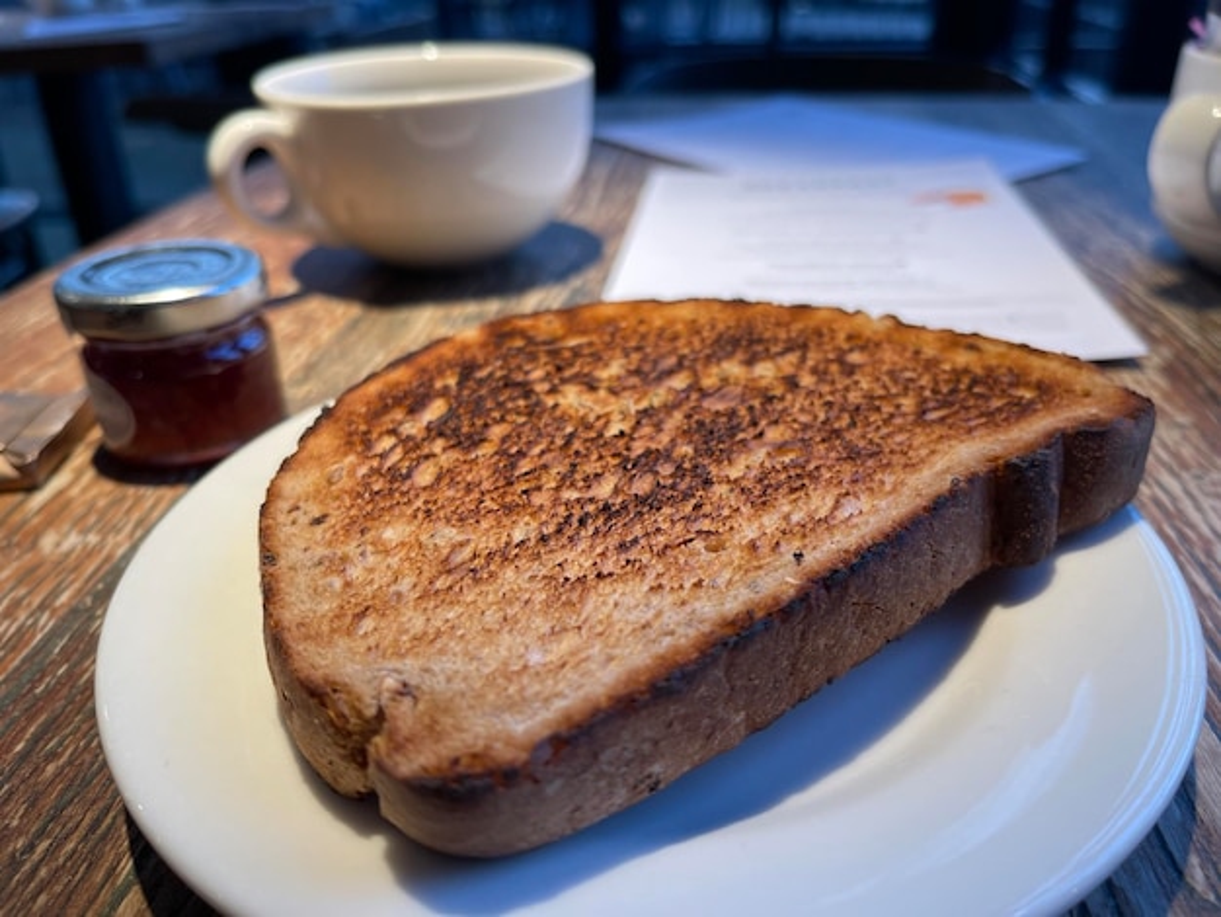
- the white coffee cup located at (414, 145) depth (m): 0.383
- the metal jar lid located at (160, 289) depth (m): 0.306
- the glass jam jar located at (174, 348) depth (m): 0.310
